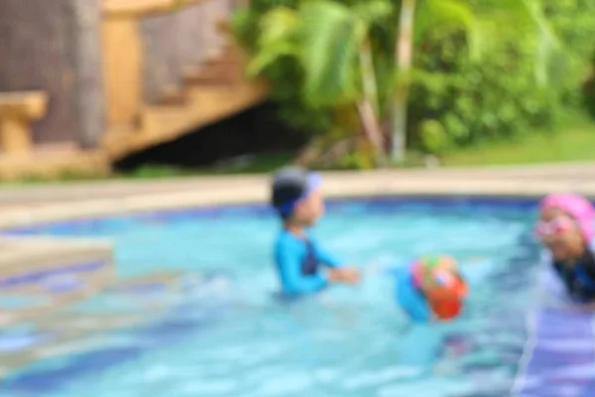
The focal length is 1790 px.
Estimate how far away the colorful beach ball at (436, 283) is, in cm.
833.9
